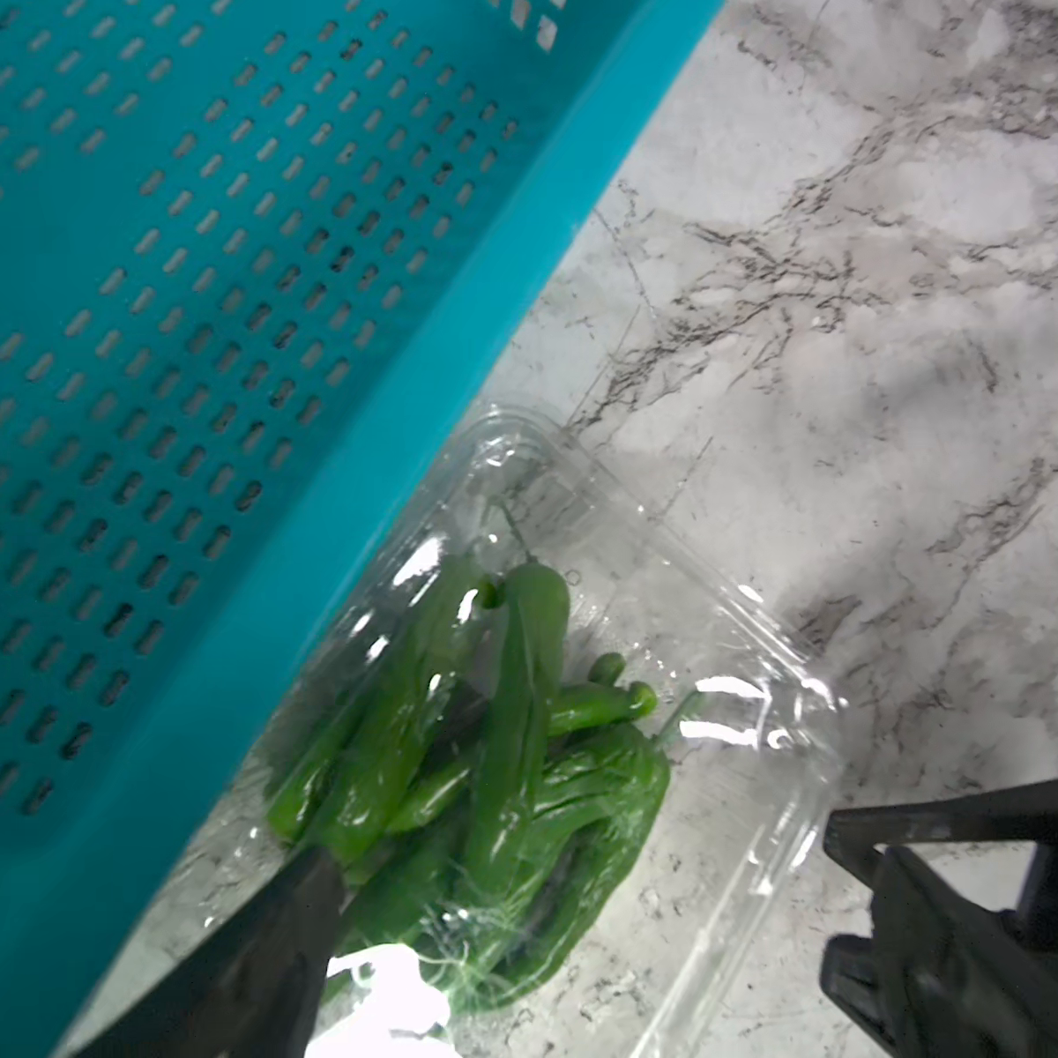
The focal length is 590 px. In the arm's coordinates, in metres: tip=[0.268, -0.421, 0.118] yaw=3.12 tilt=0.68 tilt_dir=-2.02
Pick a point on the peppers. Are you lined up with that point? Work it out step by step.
Peppers: pixel (509, 732)
Spot straight below the gripper: (523, 788)
Error right in the image ≈ -0.003 m
Error up in the image ≈ 0.012 m
Image right, in the arm's axes = (cos(yaw), sin(yaw)) = (cos(3.12), sin(3.12)) = (-1.000, 0.022)
Image up, in the arm's axes = (-sin(yaw), cos(yaw)) = (-0.022, -1.000)
Move = error right · image right + error up · image up = -0.003 · (-1.000, 0.022) + 0.012 · (-0.022, -1.000) = (0.003, -0.012) m
Target = tip + move = (0.268, -0.421) + (0.003, -0.012) = (0.271, -0.433) m
Distance to move = √(0.003² + (-0.012)²) = 0.012 m
Lined up (within 0.02 m)? 0.012 < 0.02, so yes
